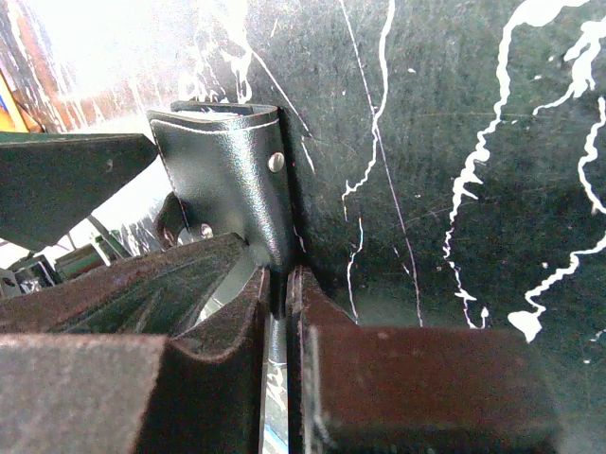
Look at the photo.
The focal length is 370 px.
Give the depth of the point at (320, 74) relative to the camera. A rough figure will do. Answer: Close to 10 centimetres.
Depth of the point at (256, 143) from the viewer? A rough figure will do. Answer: Its depth is about 12 centimetres.
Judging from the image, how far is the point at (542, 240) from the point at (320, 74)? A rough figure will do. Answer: roughly 7 centimetres
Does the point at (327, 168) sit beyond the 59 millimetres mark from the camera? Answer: yes
